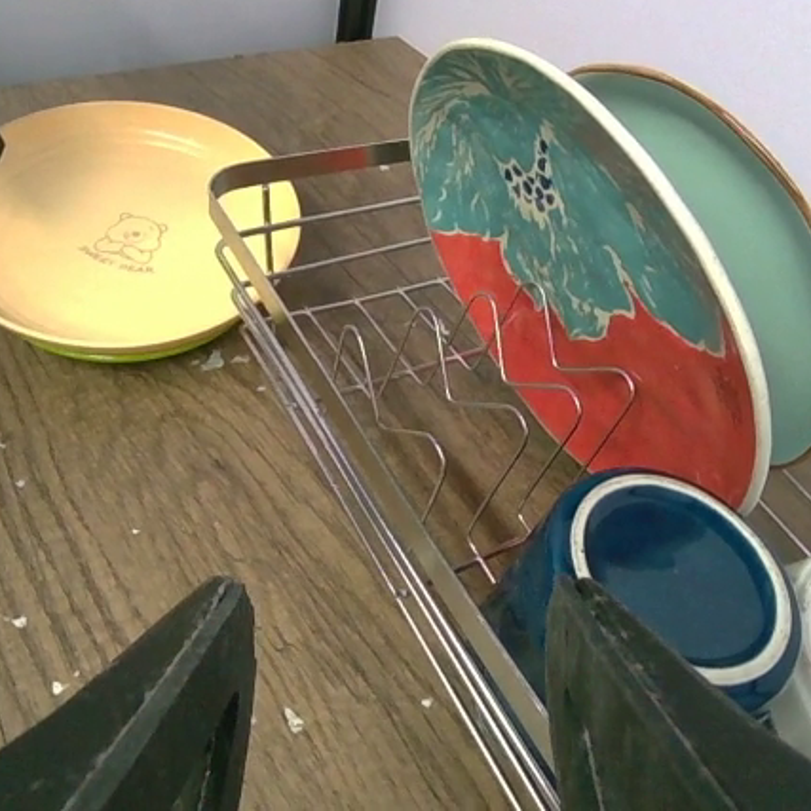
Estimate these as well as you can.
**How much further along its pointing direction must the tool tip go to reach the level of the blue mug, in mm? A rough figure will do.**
114 mm.

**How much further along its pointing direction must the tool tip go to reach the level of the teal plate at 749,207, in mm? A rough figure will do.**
199 mm.

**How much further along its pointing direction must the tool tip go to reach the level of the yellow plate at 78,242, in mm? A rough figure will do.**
348 mm.

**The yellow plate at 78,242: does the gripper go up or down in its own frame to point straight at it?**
Down.

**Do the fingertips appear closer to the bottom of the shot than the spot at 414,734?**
No.

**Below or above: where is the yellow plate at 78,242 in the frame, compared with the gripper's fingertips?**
Above.

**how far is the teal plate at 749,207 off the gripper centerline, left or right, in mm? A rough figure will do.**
128 mm to the right.

